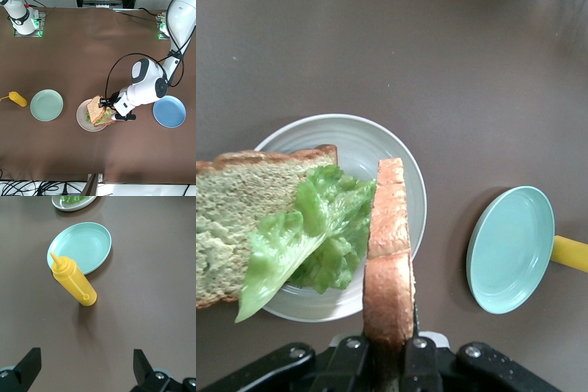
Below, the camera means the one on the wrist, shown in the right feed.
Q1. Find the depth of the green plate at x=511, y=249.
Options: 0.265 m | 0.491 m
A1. 0.491 m

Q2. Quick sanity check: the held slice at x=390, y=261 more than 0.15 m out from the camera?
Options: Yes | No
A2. No

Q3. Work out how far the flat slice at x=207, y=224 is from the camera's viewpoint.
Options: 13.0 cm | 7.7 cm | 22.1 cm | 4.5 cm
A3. 22.1 cm

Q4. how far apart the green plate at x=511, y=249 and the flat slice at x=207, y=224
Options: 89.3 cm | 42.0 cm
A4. 42.0 cm

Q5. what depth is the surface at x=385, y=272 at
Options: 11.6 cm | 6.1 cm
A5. 11.6 cm

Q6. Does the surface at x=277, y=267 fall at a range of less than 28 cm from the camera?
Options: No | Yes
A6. Yes

